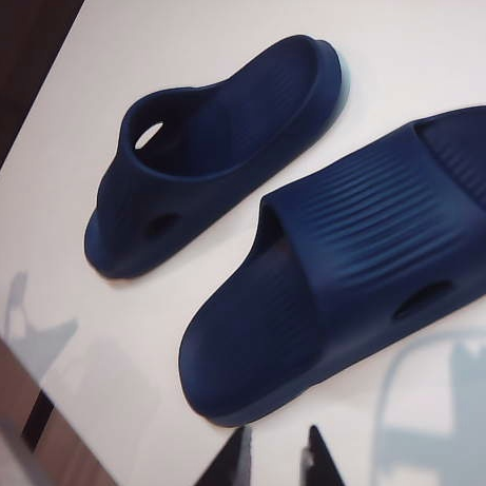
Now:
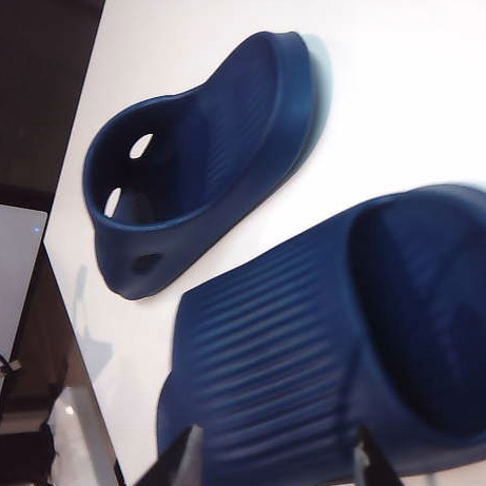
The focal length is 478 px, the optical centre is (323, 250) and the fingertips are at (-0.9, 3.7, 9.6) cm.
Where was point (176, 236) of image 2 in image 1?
[204, 194]
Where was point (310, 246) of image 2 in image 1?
[384, 148]
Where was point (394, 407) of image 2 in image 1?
out of view
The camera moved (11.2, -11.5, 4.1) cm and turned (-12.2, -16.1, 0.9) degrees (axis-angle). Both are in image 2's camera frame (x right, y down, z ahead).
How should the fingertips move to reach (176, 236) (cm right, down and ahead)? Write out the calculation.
Same point in image 1: (204, 194)
Lens distortion: small
With the camera's turn undone = (204, 194) rotated by (12.2, 16.1, -0.9) degrees = (337, 90)
Parallax in x = 337 - 176 = 161 px
Pixels from centre = 337 - 323 = 14 px
Depth = (focal length × move right - pixels from centre × move ahead) / parallax = (478 × 11.2 - 14 × 4.1) / 161 = (5353.6 - 57.4) / 161 = 5296.2 / 161 = 32.9 cm
Right of the camera = (x - centre x) × depth / focal length = (176 - 323) × 32.9 / 478 = -10.1 cm
Down from the camera = (y - centre y) × depth / focal length = (236 - 250) × 32.9 / 478 = -1.0 cm
Offset = (right, down, depth) - fingertips = (-10.1, -1.0, 32.9) - (-0.9, 3.7, 9.6) = (-9.2, -4.7, 23.3) cm
Is that point where the fingertips would close? no
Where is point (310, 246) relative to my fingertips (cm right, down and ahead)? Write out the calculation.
Same point in image 1: (384, 148)
Lens distortion: small
With the camera's turn undone = (384, 148) rotated by (12.2, 16.1, -0.9) degrees = (538, 18)
Parallax in x = 538 - 310 = 228 px
Pixels from centre = 538 - 323 = 215 px
Depth = (focal length × move right - pixels from centre × move ahead) / parallax = (478 × 11.2 - 215 × 4.1) / 228 = (5353.6 - 881.5) / 228 = 4472.1 / 228 = 19.6 cm
Right of the camera = (x - centre x) × depth / focal length = (310 - 323) × 19.6 / 478 = -0.5 cm
Down from the camera = (y - centre y) × depth / focal length = (246 - 250) × 19.6 / 478 = -0.2 cm
Offset = (right, down, depth) - fingertips = (-0.5, -0.2, 19.6) - (-0.9, 3.7, 9.6) = (0.4, -3.9, 10.0) cm
Is that point where the fingertips would close? no
